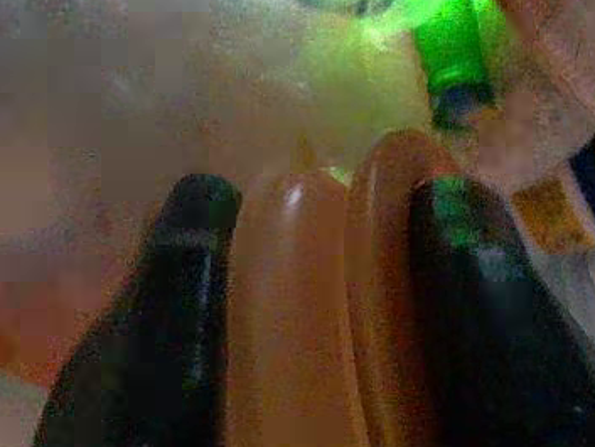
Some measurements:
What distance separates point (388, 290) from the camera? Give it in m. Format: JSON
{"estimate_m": 0.07}
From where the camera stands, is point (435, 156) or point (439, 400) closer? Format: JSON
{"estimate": "point (439, 400)"}
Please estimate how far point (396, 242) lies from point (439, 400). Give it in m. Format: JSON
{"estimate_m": 0.02}
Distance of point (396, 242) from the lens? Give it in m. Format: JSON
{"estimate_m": 0.08}
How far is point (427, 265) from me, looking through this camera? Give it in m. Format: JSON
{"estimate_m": 0.08}
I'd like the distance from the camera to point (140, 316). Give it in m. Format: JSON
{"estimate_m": 0.07}
